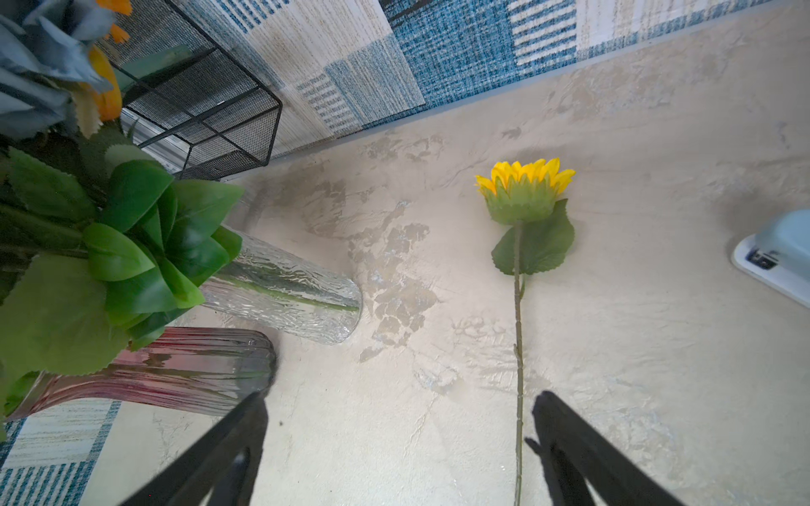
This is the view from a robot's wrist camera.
Question: What is the distance between the camera and the dark ribbed vase at pixel (176, 371)?
Answer: 30.6 centimeters.

Question: L/R offset to the dark ribbed vase at pixel (176, 371) from the tips?
Answer: Left by 24.3 centimeters.

